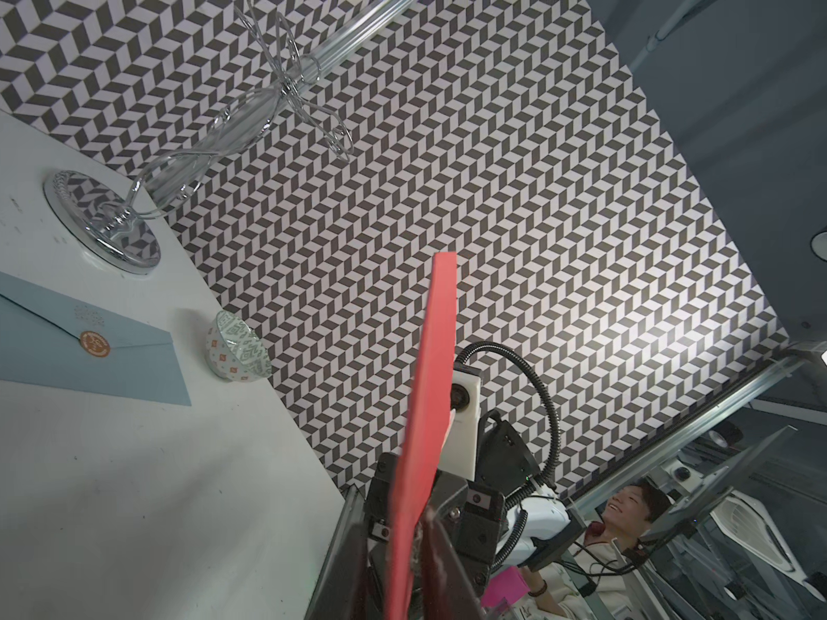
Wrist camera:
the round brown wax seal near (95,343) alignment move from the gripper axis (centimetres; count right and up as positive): [-30, -9]
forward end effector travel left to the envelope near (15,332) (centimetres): 21
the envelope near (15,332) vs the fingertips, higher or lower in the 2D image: higher
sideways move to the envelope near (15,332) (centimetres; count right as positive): -32
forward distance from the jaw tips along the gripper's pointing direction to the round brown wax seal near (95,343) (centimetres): 26
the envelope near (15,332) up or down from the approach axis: down
